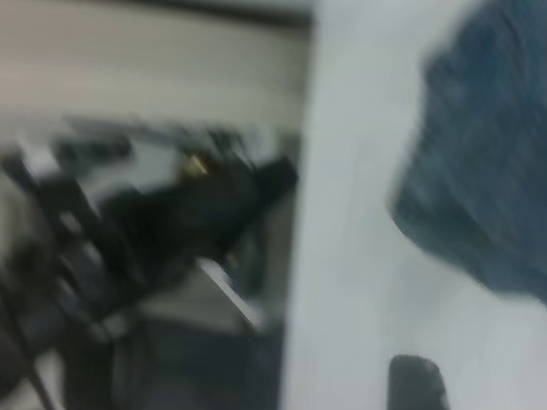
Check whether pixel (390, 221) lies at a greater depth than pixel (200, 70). No.
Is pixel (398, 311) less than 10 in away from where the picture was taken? No.
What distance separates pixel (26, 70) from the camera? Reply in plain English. Maybe 35.0 in.
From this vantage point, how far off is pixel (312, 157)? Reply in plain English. Approximately 35.0 in.
